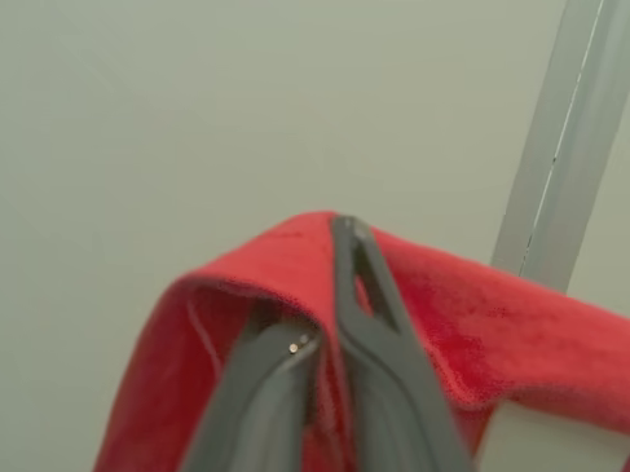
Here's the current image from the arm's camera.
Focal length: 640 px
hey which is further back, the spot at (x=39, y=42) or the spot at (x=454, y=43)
spot at (x=454, y=43)
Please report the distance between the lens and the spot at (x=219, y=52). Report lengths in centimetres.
42.9
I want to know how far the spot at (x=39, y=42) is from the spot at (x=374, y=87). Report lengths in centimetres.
23.3
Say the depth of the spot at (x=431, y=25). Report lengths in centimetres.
45.9
